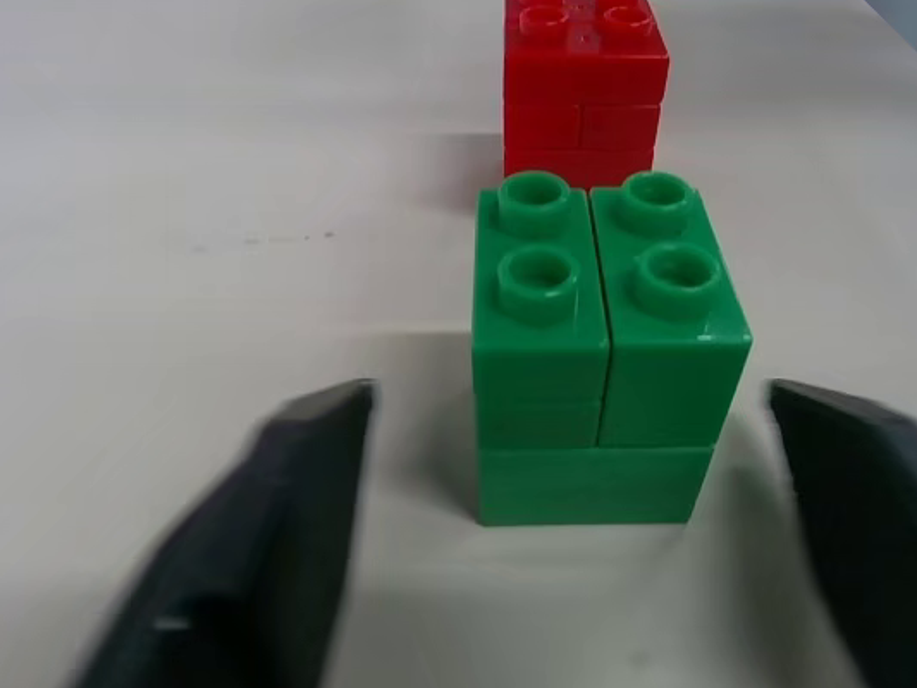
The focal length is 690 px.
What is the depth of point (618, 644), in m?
0.084
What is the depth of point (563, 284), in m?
0.075
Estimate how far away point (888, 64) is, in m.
0.208
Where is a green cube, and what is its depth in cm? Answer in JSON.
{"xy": [682, 339], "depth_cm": 7.4}
